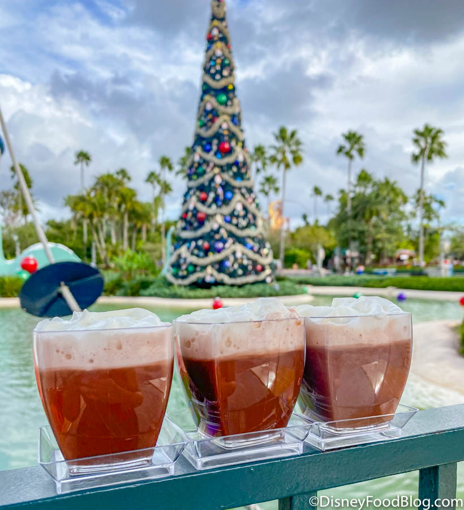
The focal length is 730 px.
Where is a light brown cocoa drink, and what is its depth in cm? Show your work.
Pixel: (104, 382)
Edges: (86, 457), (126, 310)
Size in pixels = sqrt((126 - 86)^2 + (457 - 310)^2) = 152 px
Real size ≈ 6.7 cm
Distance from the camera = focal length * real size / size in pixels = 730 * 6.7 / 152 = 32.2 cm
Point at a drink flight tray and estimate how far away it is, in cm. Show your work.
Pixel: (111, 462)
Edges: (44, 468), (180, 454)
Size in pixels = sqrt((180 - 44)^2 + (468 - 454)^2) = 137 px
Real size ≈ 6.1 cm
Distance from the camera = focal length * real size / size in pixels = 730 * 6.1 / 137 = 32.5 cm
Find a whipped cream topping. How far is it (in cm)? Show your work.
Pixel: (103, 340)
Edges: (34, 344), (171, 336)
Size in pixels = sqrt((171 - 34)^2 + (344 - 336)^2) = 137 px
Real size ≈ 6.1 cm
Distance from the camera = focal length * real size / size in pixels = 730 * 6.1 / 137 = 32.5 cm
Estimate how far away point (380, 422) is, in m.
0.36
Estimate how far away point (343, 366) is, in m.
0.35
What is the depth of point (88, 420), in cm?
32.2
